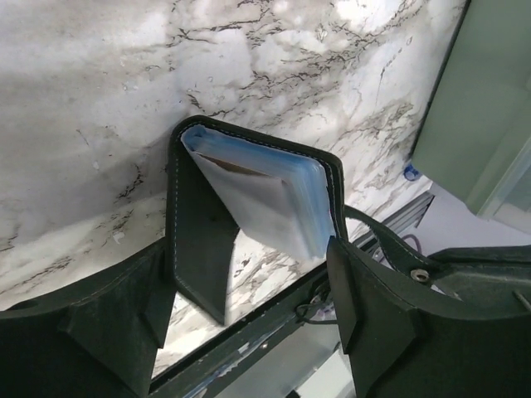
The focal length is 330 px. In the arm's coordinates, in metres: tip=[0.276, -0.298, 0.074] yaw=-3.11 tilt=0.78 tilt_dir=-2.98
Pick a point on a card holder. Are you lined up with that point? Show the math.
Card holder: pixel (202, 227)
Where the gripper would land if it went straight down: (209, 207)
Offset right in the picture ≈ -0.009 m
Offset up in the picture ≈ -0.004 m
Picture right, in the arm's axes = (cos(yaw), sin(yaw)) = (cos(-3.11), sin(-3.11)) = (-1.000, -0.032)
Picture up, in the arm's axes = (-sin(yaw), cos(yaw)) = (0.032, -1.000)
Move = offset right × picture right + offset up × picture up = -0.009 × (-1.000, -0.032) + (-0.004) × (0.032, -1.000) = (0.009, 0.004) m
Target = tip + move = (0.276, -0.298) + (0.009, 0.004) = (0.285, -0.294) m
Distance to move = √(0.009² + 0.004²) = 0.010 m
Lined up (within 0.02 m)? 0.010 < 0.02, so yes
